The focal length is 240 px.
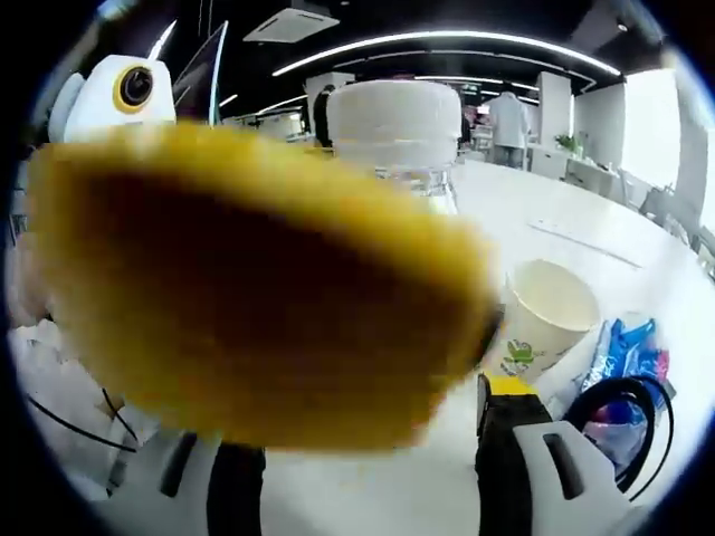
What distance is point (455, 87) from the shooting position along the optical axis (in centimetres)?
227.1

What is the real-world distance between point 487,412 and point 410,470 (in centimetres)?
8.0

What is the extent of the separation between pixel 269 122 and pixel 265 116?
0.980 feet

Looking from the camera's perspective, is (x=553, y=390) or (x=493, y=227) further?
(x=493, y=227)

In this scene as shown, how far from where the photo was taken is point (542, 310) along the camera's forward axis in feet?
0.452

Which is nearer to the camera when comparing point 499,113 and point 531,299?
point 531,299

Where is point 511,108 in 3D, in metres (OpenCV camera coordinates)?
(1.478, -1.695, 1.668)

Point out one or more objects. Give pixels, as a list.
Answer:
- paper cup [547,314]

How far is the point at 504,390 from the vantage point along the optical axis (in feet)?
0.264

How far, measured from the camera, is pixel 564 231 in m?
0.328

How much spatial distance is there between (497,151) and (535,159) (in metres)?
0.526

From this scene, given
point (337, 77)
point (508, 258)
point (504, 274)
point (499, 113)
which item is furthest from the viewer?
point (337, 77)

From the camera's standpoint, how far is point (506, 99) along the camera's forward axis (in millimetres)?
1645

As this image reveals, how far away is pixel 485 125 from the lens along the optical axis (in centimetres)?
254.1

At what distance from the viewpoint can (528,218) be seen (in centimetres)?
37.3

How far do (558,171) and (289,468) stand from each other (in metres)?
3.262

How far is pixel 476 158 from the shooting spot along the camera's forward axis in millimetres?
2408

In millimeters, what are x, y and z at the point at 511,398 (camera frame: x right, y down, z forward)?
(58, 51, 74)
